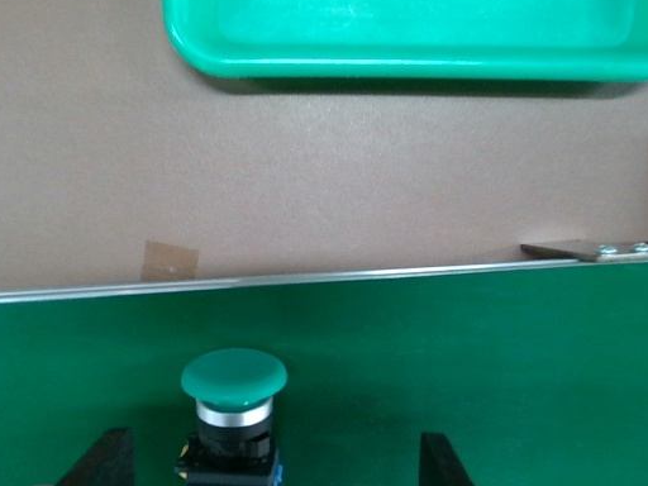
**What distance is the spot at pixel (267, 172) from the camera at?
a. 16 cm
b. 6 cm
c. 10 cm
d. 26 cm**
d. 26 cm

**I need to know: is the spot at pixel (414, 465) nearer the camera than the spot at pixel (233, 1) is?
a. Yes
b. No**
a. Yes

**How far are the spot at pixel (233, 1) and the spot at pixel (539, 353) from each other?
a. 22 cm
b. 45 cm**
a. 22 cm

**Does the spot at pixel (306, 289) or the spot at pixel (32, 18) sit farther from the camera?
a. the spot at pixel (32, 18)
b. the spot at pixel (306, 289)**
a. the spot at pixel (32, 18)

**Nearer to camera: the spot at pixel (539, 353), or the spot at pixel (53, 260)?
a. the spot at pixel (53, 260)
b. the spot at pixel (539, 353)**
b. the spot at pixel (539, 353)

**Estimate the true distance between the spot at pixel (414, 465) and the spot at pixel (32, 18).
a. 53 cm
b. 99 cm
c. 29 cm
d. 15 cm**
c. 29 cm

